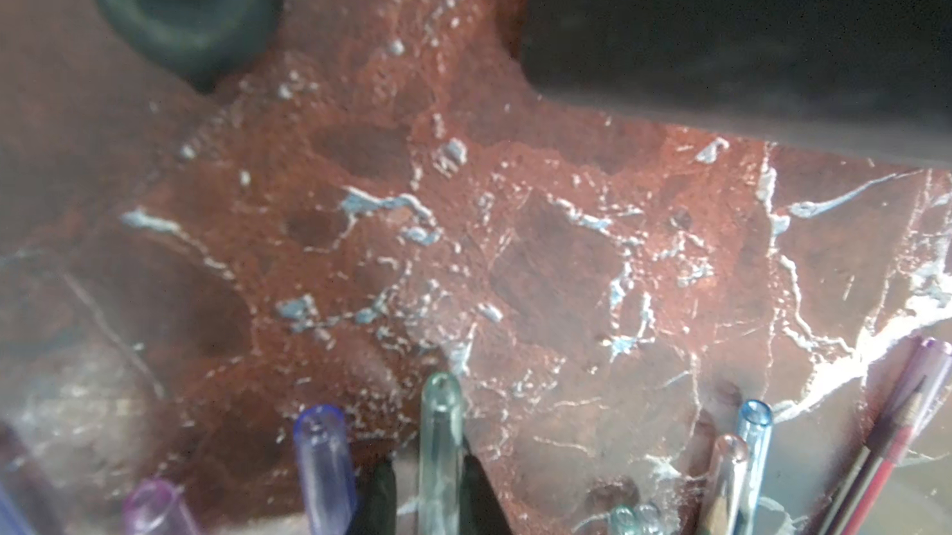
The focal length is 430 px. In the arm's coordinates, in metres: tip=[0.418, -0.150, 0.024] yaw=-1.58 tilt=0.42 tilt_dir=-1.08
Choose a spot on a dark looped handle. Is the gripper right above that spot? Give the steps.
Dark looped handle: at (197, 32)
Going straight down, the gripper lands at: (423, 469)
Gap right in the image ≈ -0.034 m
Gap up in the image ≈ 0.081 m
Image right, in the arm's axes = (cos(yaw), sin(yaw)) = (cos(-1.58), sin(-1.58)) = (-0.009, -1.000)
Image up, in the arm's axes = (-sin(yaw), cos(yaw)) = (1.000, -0.009)
Move = gap right × image right + gap up × image up = -0.034 × (-0.009, -1.000) + 0.081 × (1.000, -0.009) = (0.081, 0.033) m
Target = tip + move = (0.418, -0.150) + (0.081, 0.033) = (0.499, -0.117) m
Distance to move = √(0.081² + 0.033²) = 0.087 m
Lined up (within 0.02 m)? 0.087 ≥ 0.02, so no
